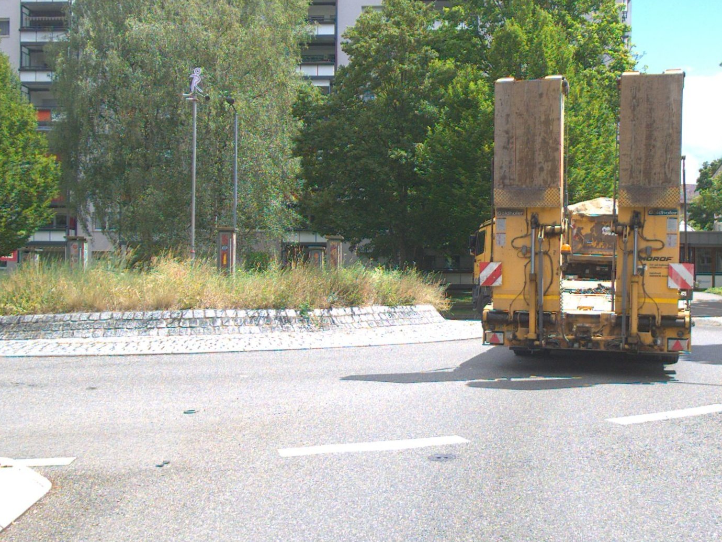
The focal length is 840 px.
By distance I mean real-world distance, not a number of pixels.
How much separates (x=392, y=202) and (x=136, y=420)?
31.2 m

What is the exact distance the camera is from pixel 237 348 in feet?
40.6

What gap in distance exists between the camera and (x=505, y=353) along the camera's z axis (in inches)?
483

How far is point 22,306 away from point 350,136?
21.7m

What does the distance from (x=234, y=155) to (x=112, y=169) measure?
6872 mm

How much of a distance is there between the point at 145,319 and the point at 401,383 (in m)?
6.26

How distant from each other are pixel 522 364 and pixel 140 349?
18.0 ft

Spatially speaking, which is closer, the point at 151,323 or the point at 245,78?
the point at 151,323

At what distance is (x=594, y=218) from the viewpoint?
20351mm

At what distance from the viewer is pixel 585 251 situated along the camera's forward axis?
20365 mm

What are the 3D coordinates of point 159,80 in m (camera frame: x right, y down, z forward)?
(-9.86, -8.89, 41.87)

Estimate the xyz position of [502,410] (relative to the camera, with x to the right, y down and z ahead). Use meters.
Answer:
(1.32, 1.24, 7.84)

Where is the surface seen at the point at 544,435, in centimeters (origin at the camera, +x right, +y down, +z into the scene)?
(147, 125, 669)

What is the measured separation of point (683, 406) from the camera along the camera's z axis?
7.92 m

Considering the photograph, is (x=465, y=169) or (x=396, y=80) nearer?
(x=465, y=169)

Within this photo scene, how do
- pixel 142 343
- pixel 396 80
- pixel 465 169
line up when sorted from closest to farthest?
pixel 142 343
pixel 465 169
pixel 396 80

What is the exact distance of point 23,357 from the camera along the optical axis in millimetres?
12010

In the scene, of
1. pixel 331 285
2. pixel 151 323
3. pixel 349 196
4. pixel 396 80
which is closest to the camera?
pixel 151 323

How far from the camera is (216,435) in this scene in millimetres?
6926

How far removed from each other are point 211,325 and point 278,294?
1.51 meters

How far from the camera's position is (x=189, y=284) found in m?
15.1

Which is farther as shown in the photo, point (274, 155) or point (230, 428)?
point (274, 155)

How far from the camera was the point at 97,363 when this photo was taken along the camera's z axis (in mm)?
11348
